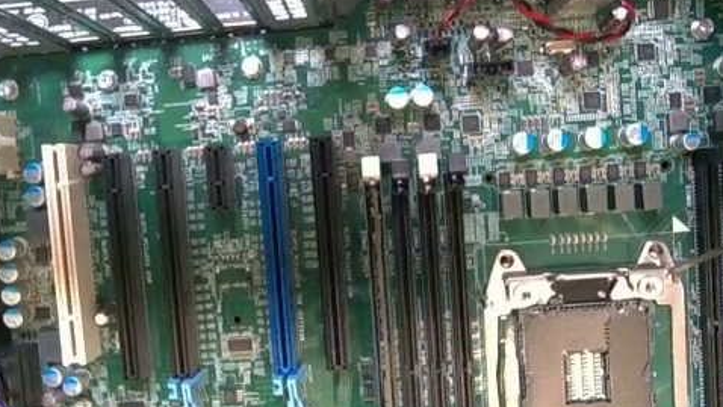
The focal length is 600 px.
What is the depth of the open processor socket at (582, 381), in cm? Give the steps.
Actual size ≈ 7.6 cm
Edges: (489, 386), (687, 376)
Size in the image = √((687 − 489)² + (386 − 376)²) = 198 px
Distance = focal length × actual size / size in the image = 600 × 7.6 / 198 = 23.0 cm
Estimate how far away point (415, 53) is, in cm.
22.9
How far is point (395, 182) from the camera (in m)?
0.219
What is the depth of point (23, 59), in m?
0.240
